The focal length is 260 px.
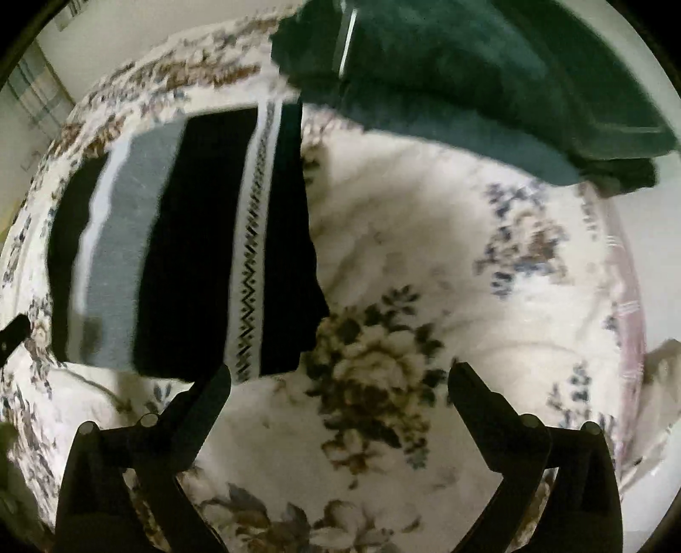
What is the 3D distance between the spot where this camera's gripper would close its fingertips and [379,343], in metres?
0.103

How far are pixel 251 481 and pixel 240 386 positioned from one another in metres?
0.094

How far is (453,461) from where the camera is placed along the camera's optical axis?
0.199m

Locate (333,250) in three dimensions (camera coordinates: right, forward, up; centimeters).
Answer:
(-0.8, 24.5, 3.4)

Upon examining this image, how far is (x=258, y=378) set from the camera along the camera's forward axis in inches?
7.87

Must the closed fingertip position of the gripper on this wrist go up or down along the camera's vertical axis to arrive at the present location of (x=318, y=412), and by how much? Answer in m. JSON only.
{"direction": "down", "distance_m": 0.072}

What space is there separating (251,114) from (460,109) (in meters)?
0.265

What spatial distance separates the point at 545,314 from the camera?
0.256m

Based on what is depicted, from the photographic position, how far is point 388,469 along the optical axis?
19.3cm

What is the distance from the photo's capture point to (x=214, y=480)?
171 mm

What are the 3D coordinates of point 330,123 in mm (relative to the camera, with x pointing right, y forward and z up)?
(-15, 287, 207)

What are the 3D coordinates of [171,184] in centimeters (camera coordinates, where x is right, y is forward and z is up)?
(-16.1, 19.5, 9.6)

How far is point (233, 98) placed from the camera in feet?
0.930

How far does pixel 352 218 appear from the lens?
0.841 ft

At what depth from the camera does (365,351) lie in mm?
223

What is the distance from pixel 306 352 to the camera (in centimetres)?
21.7

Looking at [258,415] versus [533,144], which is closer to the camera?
[258,415]

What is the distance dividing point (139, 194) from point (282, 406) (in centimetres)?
24.3

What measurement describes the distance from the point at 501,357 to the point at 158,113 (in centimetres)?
59.1

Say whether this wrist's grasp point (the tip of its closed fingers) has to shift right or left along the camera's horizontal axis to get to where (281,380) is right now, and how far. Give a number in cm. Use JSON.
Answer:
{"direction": "left", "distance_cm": 5.3}

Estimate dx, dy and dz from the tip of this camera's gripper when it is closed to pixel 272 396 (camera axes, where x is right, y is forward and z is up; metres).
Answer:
(-0.061, 0.075, -0.059)

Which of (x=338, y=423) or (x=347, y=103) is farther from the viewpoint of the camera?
(x=347, y=103)

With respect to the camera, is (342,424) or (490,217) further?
(490,217)

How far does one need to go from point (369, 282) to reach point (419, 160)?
0.559 feet

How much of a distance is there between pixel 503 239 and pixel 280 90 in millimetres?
367
